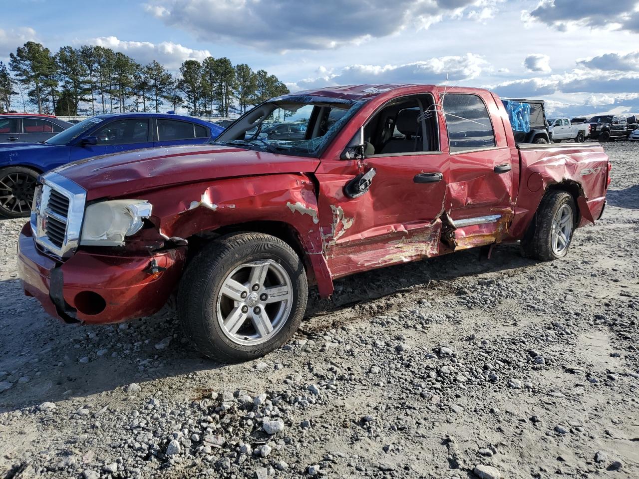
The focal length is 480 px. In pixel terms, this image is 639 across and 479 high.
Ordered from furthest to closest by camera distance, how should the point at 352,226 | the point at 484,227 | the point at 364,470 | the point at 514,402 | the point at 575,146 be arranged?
the point at 575,146 → the point at 484,227 → the point at 352,226 → the point at 514,402 → the point at 364,470

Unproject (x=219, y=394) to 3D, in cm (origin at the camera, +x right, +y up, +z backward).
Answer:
(-59, -92, -286)

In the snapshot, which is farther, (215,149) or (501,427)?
(215,149)

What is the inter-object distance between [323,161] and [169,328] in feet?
5.66

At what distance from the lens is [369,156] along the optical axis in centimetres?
370

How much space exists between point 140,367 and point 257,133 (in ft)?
7.22

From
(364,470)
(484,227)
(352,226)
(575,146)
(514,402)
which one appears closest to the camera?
(364,470)

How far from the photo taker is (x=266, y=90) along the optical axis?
78562 mm

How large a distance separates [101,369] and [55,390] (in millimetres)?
300

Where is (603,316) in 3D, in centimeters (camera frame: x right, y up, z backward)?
(240, -65, -407)

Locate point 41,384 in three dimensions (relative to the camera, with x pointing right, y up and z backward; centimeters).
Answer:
(-170, -89, -296)

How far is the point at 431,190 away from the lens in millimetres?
4086

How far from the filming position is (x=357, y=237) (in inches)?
145

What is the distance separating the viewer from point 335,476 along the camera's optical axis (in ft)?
7.25

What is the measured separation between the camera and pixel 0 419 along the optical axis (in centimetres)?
263

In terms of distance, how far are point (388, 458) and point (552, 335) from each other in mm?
2048

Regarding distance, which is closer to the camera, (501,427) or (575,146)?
(501,427)

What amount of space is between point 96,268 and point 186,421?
39.4 inches

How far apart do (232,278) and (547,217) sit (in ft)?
12.3

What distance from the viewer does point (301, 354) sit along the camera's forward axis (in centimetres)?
337

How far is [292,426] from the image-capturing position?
2574mm

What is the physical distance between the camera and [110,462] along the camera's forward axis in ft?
7.53

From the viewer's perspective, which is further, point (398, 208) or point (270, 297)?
point (398, 208)
